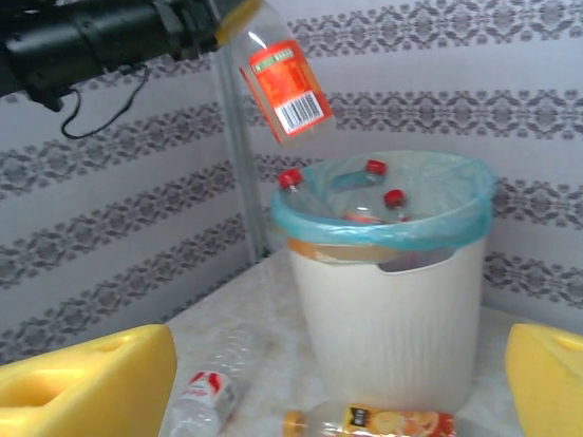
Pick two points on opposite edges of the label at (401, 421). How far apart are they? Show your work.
Physical size ≈ 12.3 cm
Edges: (343, 421), (453, 421)
Apparent size = 453 - 343 = 110 px
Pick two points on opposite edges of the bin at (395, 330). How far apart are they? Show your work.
Physical size ≈ 22.3 cm
Edges: (294, 270), (481, 286)
Apparent size = sqrt((481 - 294)^2 + (286 - 270)^2) = 188 px
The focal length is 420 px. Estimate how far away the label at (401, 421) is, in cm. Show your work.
Distance = focal length * physical size / apparent size = 420 * 12.3 / 110 = 47.0 cm
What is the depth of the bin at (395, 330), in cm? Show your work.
Distance = focal length * physical size / apparent size = 420 * 22.3 / 188 = 49.8 cm
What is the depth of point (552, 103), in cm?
56.8
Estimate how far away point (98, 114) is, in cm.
71.3
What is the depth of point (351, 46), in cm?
72.2
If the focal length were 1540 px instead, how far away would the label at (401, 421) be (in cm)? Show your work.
Distance = focal length * physical size / apparent size = 1540 * 12.3 / 110 = 172.2 cm
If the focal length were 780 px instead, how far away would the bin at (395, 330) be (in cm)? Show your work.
Distance = focal length * physical size / apparent size = 780 * 22.3 / 188 = 92.5 cm
